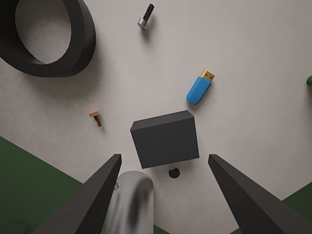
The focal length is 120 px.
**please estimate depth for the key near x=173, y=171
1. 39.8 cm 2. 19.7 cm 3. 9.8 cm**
2

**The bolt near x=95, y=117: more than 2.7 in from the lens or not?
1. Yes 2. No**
1

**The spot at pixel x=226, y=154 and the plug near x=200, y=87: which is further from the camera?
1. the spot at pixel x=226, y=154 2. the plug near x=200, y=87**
1

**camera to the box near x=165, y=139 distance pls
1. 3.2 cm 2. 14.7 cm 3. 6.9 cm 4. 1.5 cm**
2

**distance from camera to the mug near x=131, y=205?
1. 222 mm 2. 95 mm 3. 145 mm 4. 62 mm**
3

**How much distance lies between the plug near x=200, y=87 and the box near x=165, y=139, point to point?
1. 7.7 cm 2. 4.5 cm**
1

